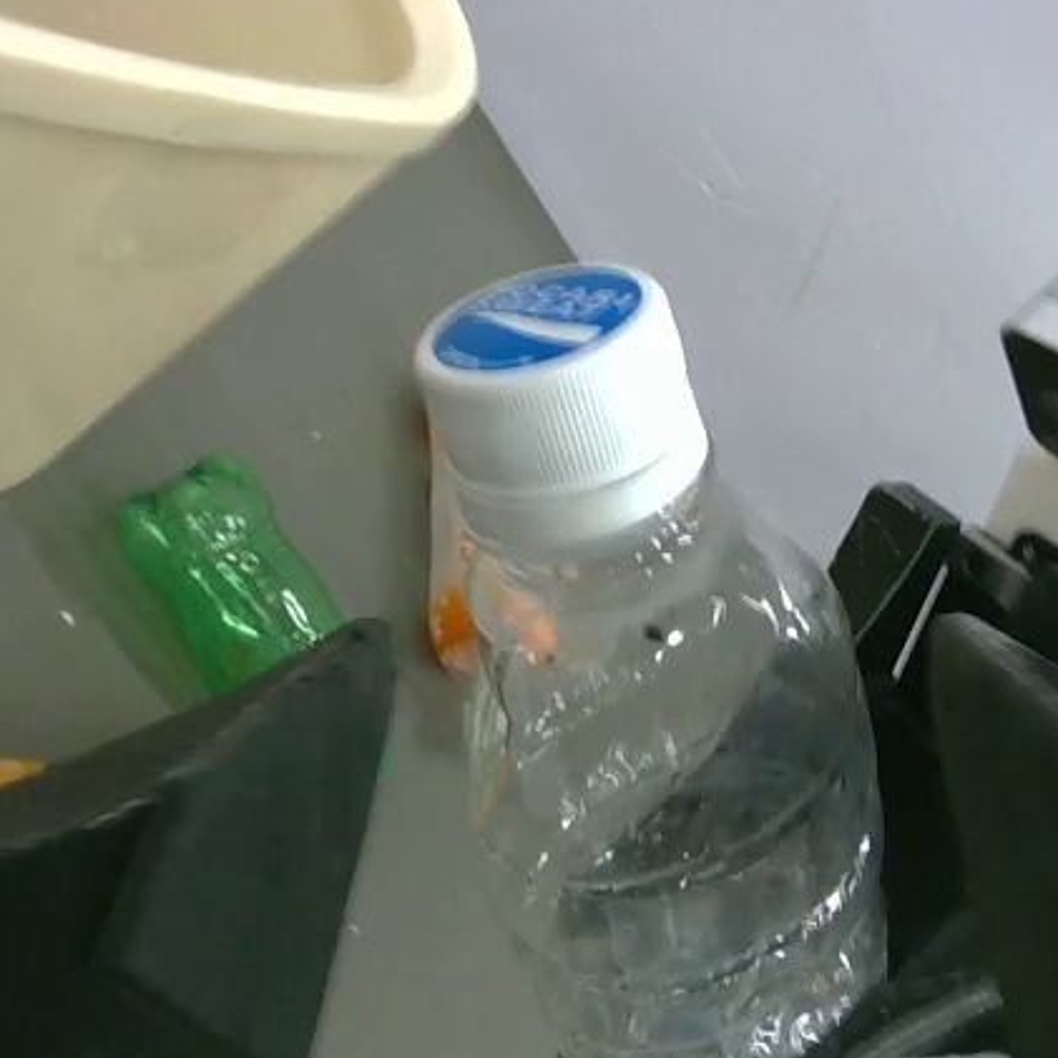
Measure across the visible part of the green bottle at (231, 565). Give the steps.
Physical size ≈ 5.4 cm
Opposite edges: (167, 606), (282, 534)
Size in pixels = √((282 − 167)² + (606 − 534)²) = 136 px
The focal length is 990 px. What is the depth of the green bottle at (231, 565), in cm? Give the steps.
Depth = focal length × physical size / size in pixels = 990 × 5.4 / 136 = 39.3 cm
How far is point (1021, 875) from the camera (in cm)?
10.8
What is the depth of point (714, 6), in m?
0.726
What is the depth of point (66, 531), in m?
0.404
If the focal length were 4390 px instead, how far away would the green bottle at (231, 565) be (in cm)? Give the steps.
Depth = focal length × physical size / size in pixels = 4390 × 5.4 / 136 = 174.3 cm
